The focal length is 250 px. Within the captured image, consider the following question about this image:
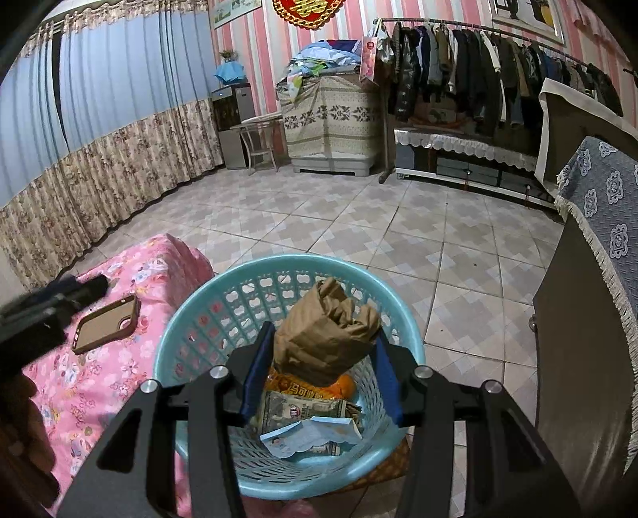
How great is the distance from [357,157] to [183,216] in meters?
1.490

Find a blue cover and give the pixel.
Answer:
(603, 199)

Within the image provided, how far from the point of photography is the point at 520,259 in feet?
3.077

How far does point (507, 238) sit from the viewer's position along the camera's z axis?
108.5 cm

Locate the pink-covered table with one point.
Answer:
(79,382)

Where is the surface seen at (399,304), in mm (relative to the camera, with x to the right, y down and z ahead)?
(72, 39, 212)

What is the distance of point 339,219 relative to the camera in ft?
4.537

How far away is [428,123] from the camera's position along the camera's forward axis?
1694mm

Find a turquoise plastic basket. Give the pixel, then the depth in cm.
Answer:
(199, 303), 25.0 cm

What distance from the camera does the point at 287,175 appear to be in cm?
214.0

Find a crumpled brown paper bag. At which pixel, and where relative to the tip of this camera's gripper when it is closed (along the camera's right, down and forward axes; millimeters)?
(319,334), offset (-2, -4, -22)

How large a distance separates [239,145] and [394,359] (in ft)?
9.459

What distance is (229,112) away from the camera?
2280 millimetres

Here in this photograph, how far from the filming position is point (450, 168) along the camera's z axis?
5.146 ft

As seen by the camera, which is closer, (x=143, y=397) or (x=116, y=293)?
(x=143, y=397)

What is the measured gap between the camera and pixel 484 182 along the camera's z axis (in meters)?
1.484

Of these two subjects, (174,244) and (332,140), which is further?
(332,140)

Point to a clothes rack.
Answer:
[478,71]

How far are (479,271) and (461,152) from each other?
3.476ft

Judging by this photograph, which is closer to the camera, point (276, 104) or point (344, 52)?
point (344, 52)

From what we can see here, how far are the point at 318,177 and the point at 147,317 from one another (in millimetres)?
1946

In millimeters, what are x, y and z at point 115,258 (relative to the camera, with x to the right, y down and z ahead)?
(-457, -8, 407)
